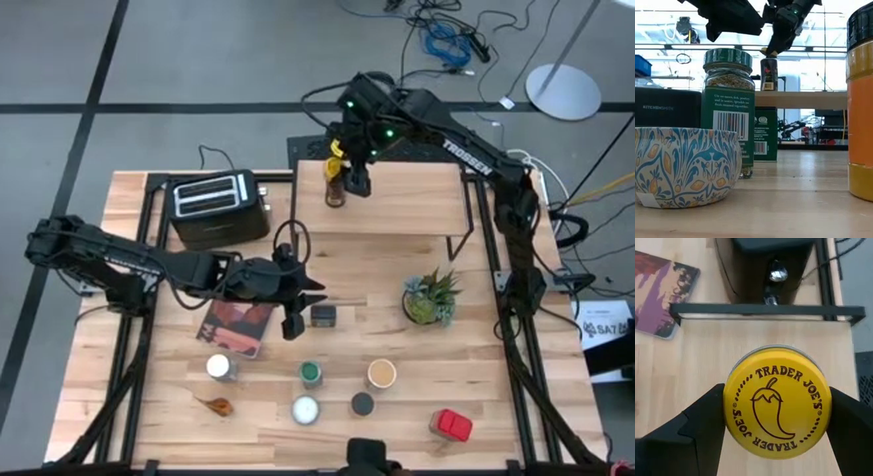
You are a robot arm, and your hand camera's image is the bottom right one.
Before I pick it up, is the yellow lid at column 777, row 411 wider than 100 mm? no
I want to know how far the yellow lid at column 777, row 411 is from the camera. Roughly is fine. 9 cm
